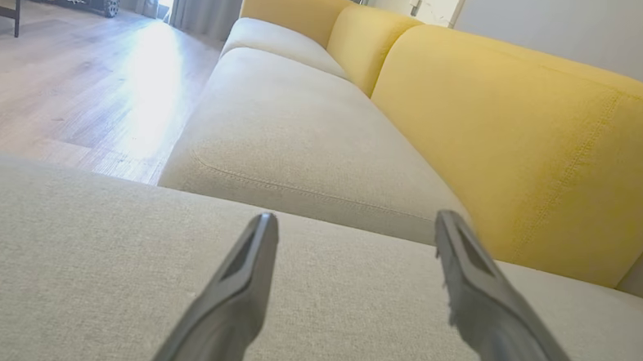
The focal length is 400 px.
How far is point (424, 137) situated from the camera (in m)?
1.120

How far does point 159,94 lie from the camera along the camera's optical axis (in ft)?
5.930

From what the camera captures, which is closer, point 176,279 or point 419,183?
point 176,279

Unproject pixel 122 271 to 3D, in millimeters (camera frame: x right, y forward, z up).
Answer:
(-145, 301, -67)

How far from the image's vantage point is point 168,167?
0.656 metres

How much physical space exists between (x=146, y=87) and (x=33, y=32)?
0.706 meters

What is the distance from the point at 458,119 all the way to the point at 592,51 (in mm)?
430

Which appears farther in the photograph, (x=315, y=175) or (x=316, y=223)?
(x=315, y=175)

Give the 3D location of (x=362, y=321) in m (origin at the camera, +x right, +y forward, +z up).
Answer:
(0.034, 0.321, -0.115)

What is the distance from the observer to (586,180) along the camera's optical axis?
25.15 inches

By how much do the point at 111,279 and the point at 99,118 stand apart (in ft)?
4.238

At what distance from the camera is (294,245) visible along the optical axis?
40.4cm

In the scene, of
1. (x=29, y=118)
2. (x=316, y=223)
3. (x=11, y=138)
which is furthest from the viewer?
(x=29, y=118)

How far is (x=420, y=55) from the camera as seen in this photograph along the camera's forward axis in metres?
1.305

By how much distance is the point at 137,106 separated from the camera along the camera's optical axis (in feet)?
5.266

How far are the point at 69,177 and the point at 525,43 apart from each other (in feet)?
4.459

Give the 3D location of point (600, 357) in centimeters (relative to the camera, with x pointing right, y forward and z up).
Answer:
(28.2, 37.4, -18.0)

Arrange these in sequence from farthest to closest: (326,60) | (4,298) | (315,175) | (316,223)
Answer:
(326,60) > (315,175) > (316,223) > (4,298)

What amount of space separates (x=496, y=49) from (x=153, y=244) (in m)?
0.941

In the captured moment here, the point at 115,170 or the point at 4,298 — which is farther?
the point at 115,170

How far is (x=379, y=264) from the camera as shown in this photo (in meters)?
0.417

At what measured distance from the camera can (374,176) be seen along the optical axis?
0.718 metres

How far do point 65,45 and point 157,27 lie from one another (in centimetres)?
125.2
